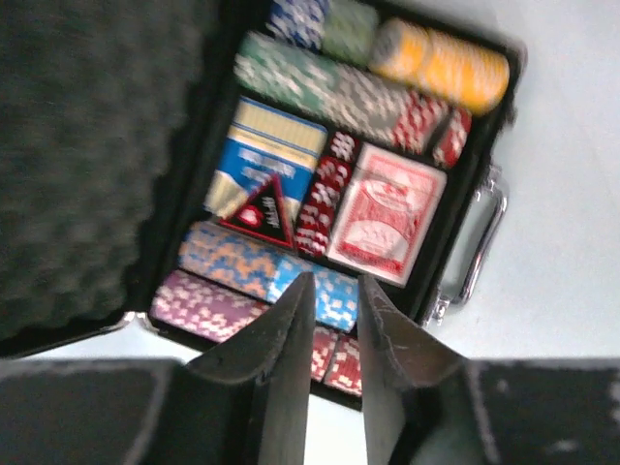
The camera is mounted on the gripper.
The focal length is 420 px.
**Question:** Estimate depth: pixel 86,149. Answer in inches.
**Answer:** about 9.8in

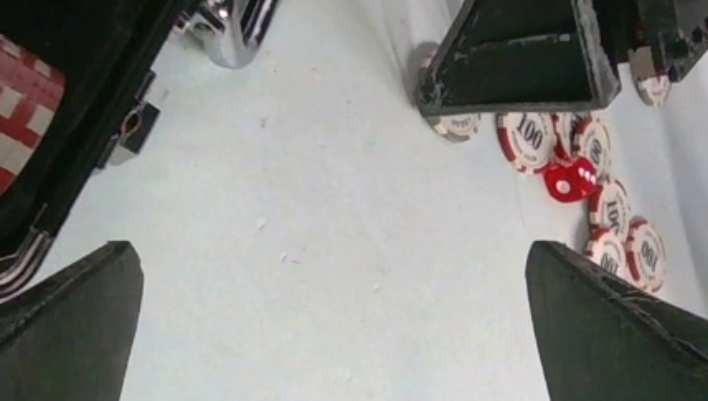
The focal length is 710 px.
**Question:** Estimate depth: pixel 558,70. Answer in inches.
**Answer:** about 9.2in

